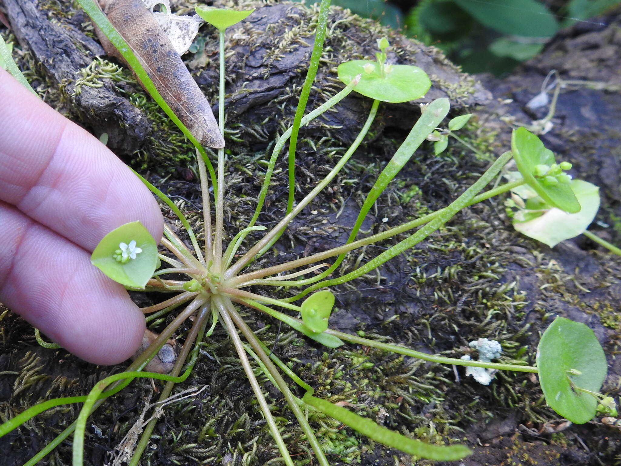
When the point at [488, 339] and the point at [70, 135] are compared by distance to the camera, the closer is the point at [70, 135].
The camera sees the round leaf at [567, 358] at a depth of 0.095 m.
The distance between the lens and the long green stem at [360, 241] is 0.099 m.
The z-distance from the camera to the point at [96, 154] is 0.094 m.
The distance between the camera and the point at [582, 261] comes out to 0.137 m.
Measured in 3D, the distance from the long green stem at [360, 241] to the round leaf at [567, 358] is 0.048 m.
